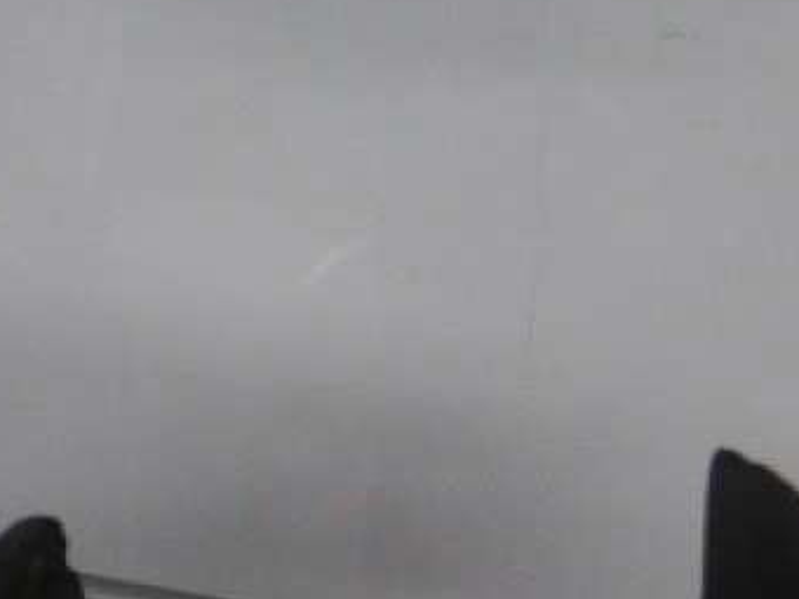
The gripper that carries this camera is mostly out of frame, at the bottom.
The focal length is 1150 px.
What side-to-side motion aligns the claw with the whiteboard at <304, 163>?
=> 2.5 cm to the left
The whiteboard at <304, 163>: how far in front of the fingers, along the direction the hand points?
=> ~20.9 cm
